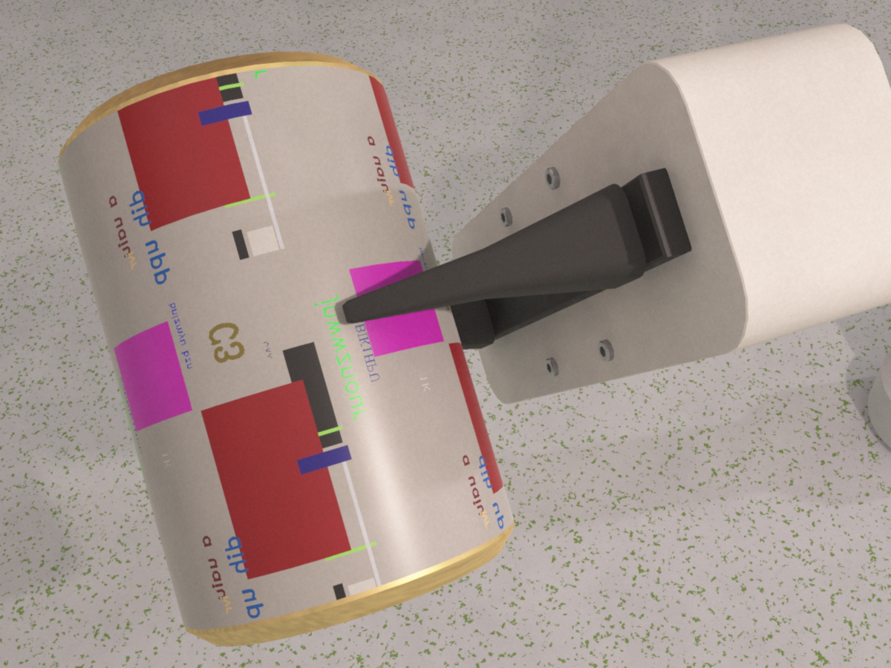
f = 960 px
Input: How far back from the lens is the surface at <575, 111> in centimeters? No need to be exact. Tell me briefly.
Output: Depth: 74 centimetres.
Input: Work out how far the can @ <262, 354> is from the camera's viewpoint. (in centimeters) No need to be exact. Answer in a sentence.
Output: Its depth is about 18 centimetres.
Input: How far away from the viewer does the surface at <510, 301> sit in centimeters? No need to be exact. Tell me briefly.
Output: 25 centimetres or so.
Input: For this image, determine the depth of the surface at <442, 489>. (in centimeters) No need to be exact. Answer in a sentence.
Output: It's 19 centimetres away.
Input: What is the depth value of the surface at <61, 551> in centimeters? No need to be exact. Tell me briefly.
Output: Roughly 50 centimetres.
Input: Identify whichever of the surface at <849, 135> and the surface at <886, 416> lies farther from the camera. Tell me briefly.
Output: The surface at <886, 416>, by depth.
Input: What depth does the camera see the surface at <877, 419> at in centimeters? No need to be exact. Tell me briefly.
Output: About 51 centimetres from the camera.
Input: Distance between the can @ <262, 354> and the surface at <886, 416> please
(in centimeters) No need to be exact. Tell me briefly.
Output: About 42 centimetres, straight-line.
